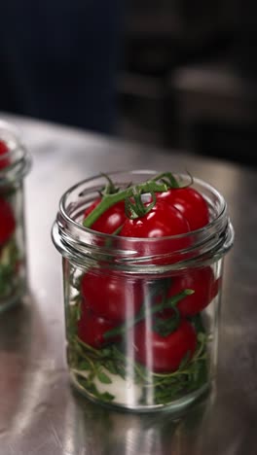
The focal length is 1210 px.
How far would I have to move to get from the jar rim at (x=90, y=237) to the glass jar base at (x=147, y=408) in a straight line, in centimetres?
about 9.6cm
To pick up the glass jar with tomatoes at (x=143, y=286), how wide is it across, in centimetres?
about 7.7cm
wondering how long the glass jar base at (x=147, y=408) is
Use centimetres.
about 7.1cm
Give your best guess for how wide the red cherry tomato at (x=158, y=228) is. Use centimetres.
about 3.4cm
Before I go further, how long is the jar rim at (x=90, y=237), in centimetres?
about 8.9cm
